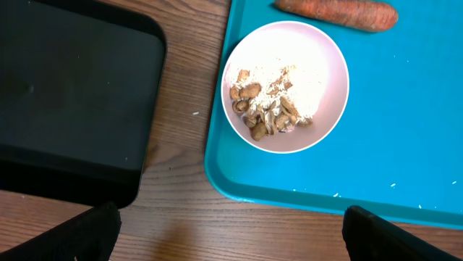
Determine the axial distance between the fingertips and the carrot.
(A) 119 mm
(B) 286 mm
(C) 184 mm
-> (C) 184 mm
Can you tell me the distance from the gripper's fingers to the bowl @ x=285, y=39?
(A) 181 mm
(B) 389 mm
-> (A) 181 mm
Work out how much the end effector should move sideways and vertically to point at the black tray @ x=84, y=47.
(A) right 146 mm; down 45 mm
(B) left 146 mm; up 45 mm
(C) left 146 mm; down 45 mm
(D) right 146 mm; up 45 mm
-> (B) left 146 mm; up 45 mm
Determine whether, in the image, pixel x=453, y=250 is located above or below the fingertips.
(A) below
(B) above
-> (A) below
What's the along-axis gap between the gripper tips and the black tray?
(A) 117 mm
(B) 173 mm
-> (B) 173 mm
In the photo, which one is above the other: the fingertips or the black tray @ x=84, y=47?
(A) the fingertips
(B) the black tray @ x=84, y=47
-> (B) the black tray @ x=84, y=47
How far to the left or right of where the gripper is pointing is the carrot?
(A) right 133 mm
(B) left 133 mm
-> (A) right 133 mm
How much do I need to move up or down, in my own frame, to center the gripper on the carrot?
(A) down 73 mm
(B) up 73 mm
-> (B) up 73 mm
